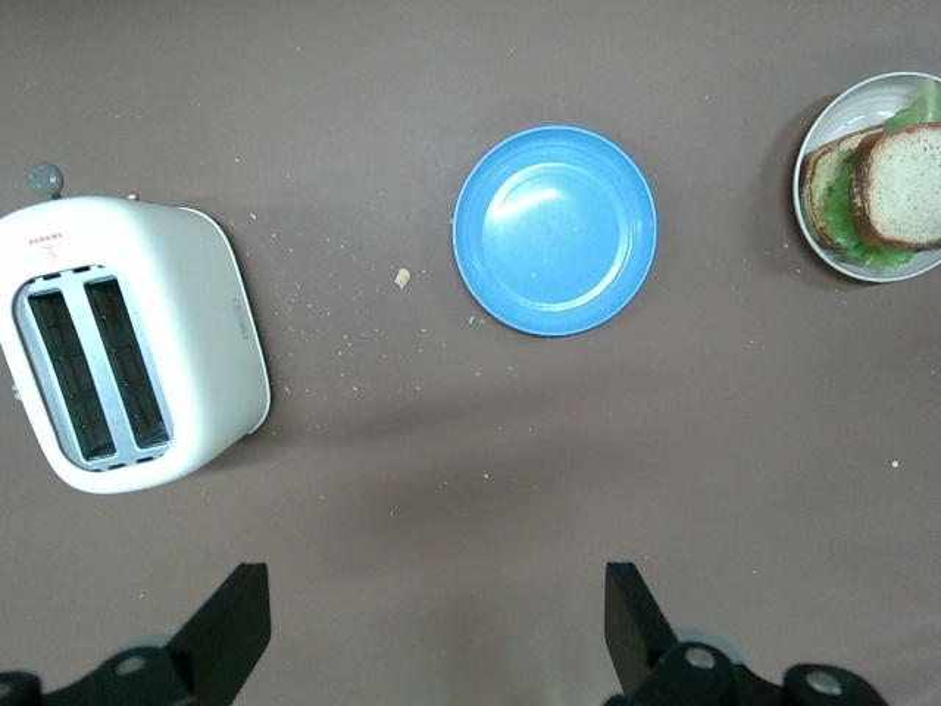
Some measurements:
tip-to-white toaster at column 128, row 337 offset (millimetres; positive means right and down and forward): -254, -55, 272
